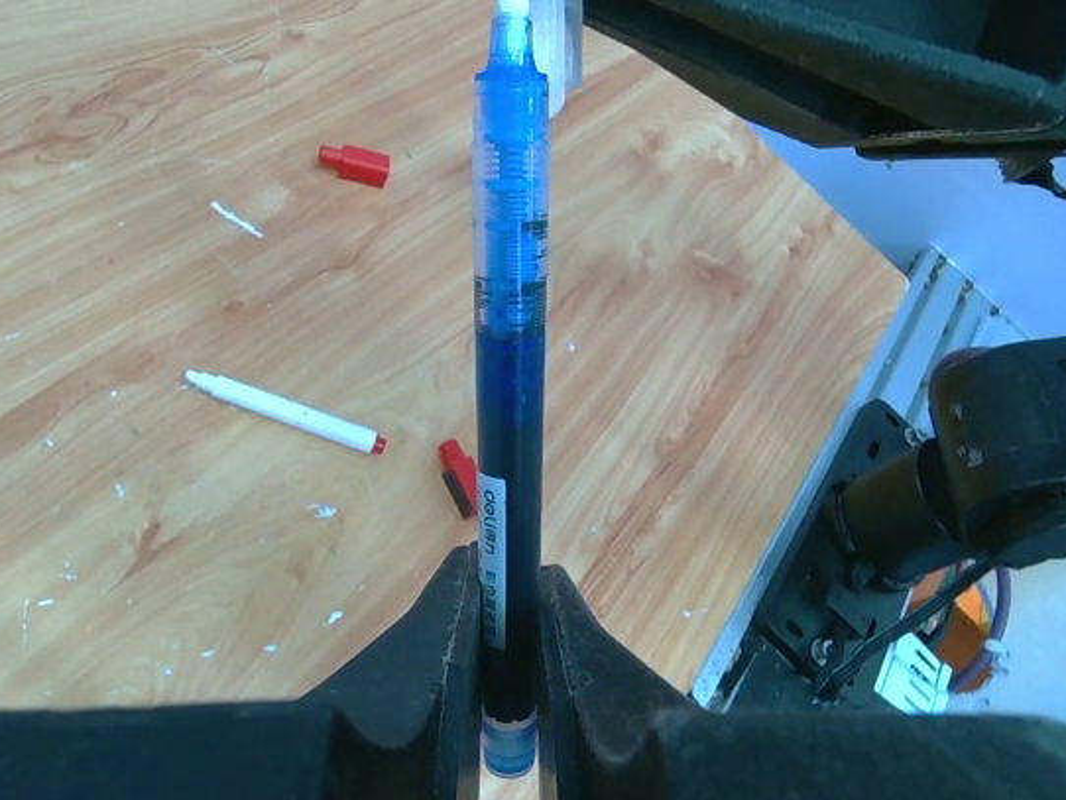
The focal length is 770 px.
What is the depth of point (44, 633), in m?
0.249
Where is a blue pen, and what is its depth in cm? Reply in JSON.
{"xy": [510, 122], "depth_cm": 9.0}
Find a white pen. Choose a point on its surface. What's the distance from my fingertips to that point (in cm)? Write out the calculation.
Where the fingertips would meet: pixel (511, 574), depth ≈ 14.9 cm
White pen: pixel (349, 433), depth ≈ 31.6 cm
Ahead = object depth - fingertip depth = 31.6 - 14.9 = 16.7 cm
Right of the fingertips ≈ -6.8 cm
Down from the fingertips ≈ -3.7 cm
Distance = √(ahead² + right² + down²) = √(16.7² + (-6.8)² + (-3.7)²) = 18.4 cm
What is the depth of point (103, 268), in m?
0.309
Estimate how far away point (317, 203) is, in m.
0.368
